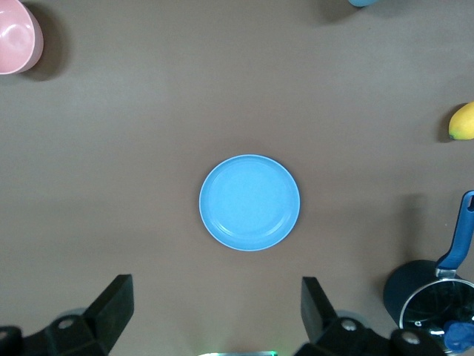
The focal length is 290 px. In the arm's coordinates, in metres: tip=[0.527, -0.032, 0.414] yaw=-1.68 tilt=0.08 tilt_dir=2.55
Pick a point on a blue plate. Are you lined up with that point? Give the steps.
Blue plate: pixel (249, 202)
Where the gripper would land: (239, 170)
Offset right in the image ~ 0.020 m
Offset up in the image ~ -0.066 m
Image right, in the arm's axes = (cos(yaw), sin(yaw)) = (cos(-1.68), sin(-1.68)) = (-0.109, -0.994)
Image up, in the arm's axes = (-sin(yaw), cos(yaw)) = (0.994, -0.109)
Move = offset right * image right + offset up * image up = 0.020 * (-0.109, -0.994) + (-0.066) * (0.994, -0.109) = (-0.068, -0.013) m
New position = tip + move = (0.527, -0.032) + (-0.068, -0.013) = (0.459, -0.045) m
Distance to move = sqrt((-0.068)**2 + (-0.013)**2) = 0.069 m
Lined up (within 0.02 m)? 0.069 >= 0.02, so no
